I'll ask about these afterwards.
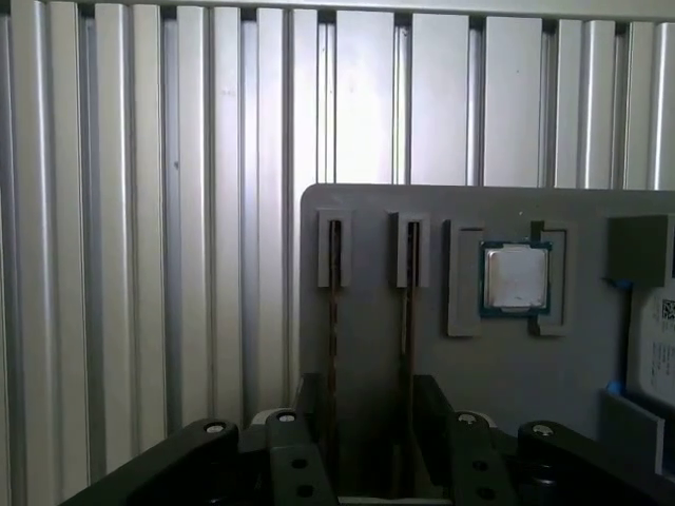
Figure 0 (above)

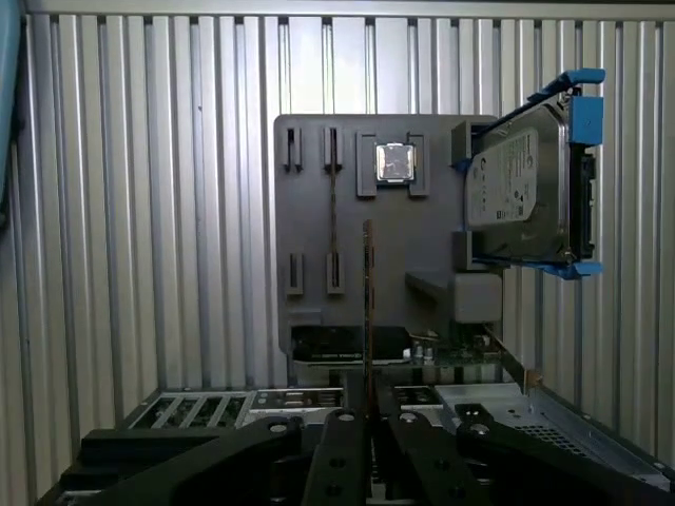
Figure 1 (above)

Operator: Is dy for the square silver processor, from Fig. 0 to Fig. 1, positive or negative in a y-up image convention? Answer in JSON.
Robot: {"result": "positive"}
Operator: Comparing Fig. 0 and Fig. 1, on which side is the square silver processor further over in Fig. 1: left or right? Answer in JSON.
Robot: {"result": "left"}
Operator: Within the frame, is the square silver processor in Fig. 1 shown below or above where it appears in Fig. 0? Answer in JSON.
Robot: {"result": "above"}
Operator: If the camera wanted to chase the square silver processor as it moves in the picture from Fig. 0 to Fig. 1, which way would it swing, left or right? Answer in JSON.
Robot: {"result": "left"}
